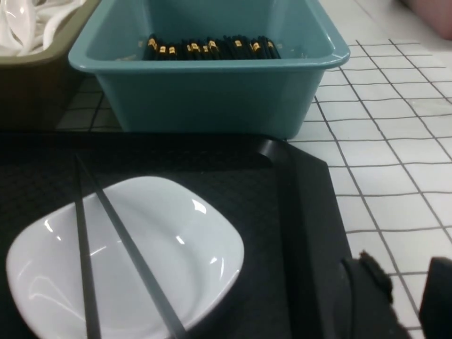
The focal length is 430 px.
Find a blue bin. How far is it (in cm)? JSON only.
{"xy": [227, 95], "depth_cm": 36.6}
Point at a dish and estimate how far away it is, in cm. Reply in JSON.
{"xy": [189, 243], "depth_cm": 28.2}
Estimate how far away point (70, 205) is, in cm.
29.6
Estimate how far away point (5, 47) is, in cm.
42.8
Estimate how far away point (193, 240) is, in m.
0.28
